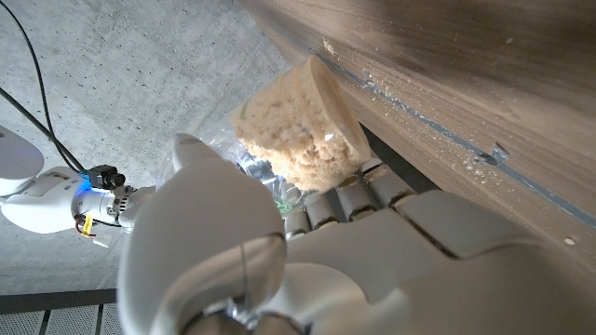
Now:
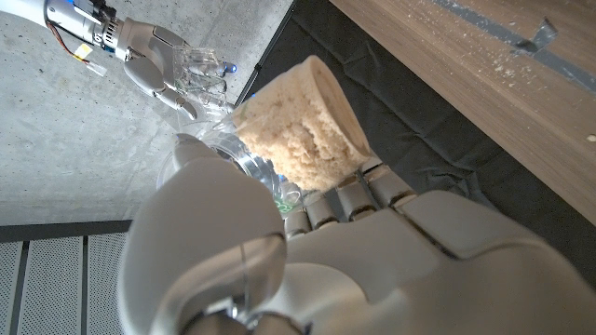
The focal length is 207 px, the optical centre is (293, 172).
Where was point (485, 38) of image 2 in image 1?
[452, 144]
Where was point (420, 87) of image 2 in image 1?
[404, 165]
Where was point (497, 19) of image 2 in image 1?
[458, 133]
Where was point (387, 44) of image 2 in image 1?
[371, 128]
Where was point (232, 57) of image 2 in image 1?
hidden
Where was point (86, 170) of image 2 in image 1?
[69, 234]
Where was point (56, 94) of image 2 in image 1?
[58, 160]
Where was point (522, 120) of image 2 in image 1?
[502, 211]
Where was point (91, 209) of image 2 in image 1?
[64, 277]
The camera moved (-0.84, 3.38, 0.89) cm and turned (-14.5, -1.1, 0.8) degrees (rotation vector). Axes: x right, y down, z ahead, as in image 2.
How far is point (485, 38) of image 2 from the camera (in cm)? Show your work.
Same point in image 1: (452, 144)
Lens distortion: small, but non-square pixels can throw off triangulation
Estimated depth: about 20.8 cm
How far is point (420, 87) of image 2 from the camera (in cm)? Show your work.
Same point in image 1: (404, 165)
Lens distortion: small, but non-square pixels can throw off triangulation
Estimated depth: about 48.0 cm
